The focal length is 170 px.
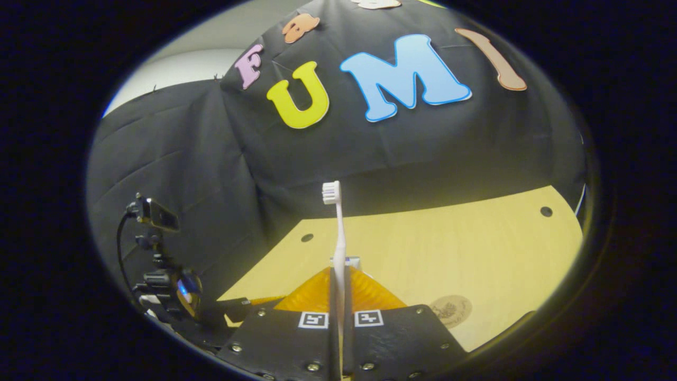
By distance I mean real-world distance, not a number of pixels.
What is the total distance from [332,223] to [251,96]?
86.6 cm

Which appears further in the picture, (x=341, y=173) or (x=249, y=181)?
(x=249, y=181)

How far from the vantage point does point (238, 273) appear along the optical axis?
807 mm

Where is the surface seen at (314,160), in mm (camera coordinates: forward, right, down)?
(708, -102, -167)

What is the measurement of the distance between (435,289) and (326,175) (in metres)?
0.61

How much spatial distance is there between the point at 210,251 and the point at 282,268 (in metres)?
0.59

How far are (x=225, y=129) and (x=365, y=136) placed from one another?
2.883 feet

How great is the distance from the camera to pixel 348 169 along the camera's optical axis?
0.65 meters

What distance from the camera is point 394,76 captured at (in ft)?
1.22

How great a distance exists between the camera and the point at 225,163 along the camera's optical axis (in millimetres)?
835

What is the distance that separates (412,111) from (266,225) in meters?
1.04

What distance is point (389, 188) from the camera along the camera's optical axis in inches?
23.47

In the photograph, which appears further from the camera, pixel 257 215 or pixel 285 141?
pixel 257 215

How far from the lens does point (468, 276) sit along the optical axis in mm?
229

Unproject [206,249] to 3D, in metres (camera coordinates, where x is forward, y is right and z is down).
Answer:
(0.690, -0.737, 0.343)

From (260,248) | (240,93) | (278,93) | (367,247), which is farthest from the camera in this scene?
(260,248)

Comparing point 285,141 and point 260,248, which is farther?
point 260,248

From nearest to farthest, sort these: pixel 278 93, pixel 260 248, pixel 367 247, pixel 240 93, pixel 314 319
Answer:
pixel 314 319 < pixel 367 247 < pixel 278 93 < pixel 240 93 < pixel 260 248

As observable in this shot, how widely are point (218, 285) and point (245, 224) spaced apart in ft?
1.61

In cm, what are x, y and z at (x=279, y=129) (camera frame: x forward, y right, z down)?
(71.9, -28.1, -35.0)

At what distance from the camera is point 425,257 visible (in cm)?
34.0

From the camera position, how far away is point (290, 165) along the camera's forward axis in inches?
31.25

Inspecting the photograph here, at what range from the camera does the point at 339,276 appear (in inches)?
4.96
